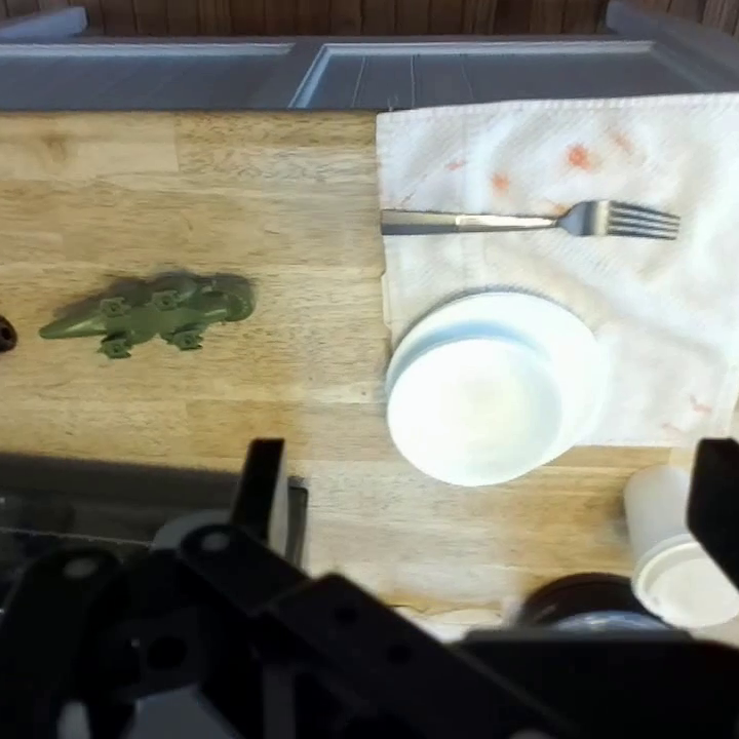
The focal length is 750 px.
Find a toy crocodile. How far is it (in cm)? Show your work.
Position in the image: (168, 306)
Opposite edges: (41, 328), (253, 304)
Size in pixels = √((253 − 41)² + (328 − 304)²) = 213 px
True size ≈ 16.7 cm
Distance from the camera = focal length × true size ÷ size in pixels = 750 × 16.7 ÷ 213 = 58.8 cm
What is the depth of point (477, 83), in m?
0.656
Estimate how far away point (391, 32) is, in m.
1.369
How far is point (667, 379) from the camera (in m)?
0.616
